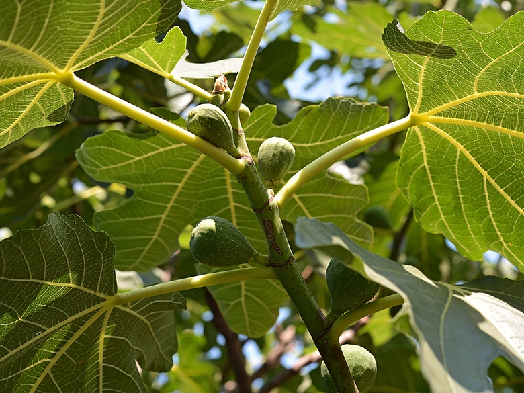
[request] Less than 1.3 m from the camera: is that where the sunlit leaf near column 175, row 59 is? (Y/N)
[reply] Y
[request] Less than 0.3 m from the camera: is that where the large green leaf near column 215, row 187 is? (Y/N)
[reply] N
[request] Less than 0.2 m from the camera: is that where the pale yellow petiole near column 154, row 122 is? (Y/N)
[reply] N
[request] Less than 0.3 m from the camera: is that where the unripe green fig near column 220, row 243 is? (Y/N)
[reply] N
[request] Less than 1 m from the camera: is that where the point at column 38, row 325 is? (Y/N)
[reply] Y
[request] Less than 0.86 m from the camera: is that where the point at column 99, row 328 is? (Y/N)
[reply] Y
